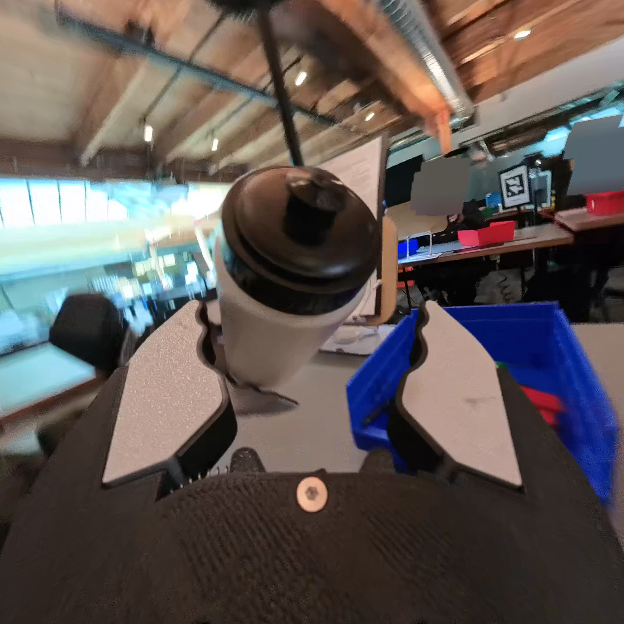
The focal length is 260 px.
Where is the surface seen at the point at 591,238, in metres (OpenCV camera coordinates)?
(1.353, -0.358, 1.268)

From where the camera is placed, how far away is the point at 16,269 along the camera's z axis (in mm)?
4669

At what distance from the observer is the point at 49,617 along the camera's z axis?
39 mm

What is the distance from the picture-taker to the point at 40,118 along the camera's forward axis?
3.483 meters

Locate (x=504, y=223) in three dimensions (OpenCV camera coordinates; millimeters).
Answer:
(1121, -519, 1527)

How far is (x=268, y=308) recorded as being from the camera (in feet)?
0.331

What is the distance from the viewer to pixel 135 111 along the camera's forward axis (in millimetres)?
3834

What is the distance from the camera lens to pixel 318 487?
0.052m

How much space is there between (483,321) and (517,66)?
23.805ft

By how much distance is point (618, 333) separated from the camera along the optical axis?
1.478 feet

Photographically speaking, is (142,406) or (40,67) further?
(40,67)

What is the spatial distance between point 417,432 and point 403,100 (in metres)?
5.362

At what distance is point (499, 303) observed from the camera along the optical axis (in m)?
2.289

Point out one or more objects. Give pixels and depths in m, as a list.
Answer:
- blue bin (506, 324): 0.427 m
- grey table (303, 435): 0.391 m

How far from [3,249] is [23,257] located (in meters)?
0.257

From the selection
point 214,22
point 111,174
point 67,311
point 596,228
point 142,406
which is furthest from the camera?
point 111,174

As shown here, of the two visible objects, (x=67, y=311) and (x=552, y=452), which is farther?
(x=67, y=311)

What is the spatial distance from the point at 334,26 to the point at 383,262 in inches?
126.19
